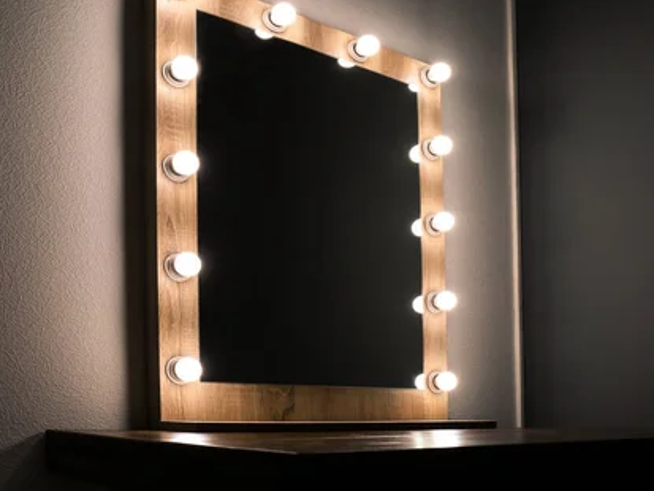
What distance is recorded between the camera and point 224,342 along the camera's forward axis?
5.22 feet

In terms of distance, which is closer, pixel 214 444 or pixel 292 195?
pixel 214 444

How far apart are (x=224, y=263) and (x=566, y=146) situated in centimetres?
102

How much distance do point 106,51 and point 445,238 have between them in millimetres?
910

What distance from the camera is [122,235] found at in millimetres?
1530

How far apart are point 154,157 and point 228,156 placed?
15cm

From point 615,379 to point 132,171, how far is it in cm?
119

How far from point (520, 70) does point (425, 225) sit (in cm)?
59

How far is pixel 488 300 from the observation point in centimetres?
222

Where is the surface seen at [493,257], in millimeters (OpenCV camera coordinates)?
(392, 28, 2251)

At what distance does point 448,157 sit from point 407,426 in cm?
67

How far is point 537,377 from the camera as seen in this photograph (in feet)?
7.42

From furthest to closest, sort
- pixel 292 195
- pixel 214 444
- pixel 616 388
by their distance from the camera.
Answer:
1. pixel 616 388
2. pixel 292 195
3. pixel 214 444

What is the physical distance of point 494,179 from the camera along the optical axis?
7.49 feet

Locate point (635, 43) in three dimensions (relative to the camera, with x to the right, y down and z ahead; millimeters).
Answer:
(687, -450, 2131)

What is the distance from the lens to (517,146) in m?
2.36

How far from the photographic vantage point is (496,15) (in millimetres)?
2376

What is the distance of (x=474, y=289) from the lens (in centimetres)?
219

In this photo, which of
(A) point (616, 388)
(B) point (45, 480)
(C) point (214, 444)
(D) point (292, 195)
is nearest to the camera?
(C) point (214, 444)

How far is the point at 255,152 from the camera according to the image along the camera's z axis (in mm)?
1696

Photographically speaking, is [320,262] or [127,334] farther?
[320,262]

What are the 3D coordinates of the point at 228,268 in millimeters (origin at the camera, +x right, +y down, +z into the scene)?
(-169, 39, 1615)

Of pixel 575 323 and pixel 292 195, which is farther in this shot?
pixel 575 323
